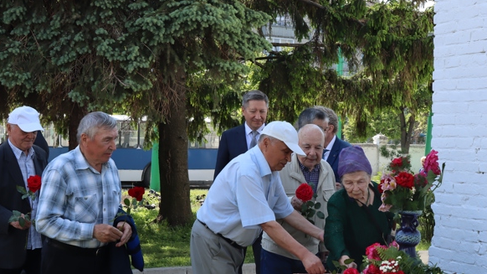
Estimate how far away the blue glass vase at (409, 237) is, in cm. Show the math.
Edges: (412, 211), (411, 257)
True size ≈ 29.6 cm
Apparent size = √((412 − 411)² + (257 − 211)²) = 46 px
Focal length ≈ 790 px
Distance = focal length × true size ÷ apparent size = 790 × 29.6 ÷ 46 = 508.3 cm
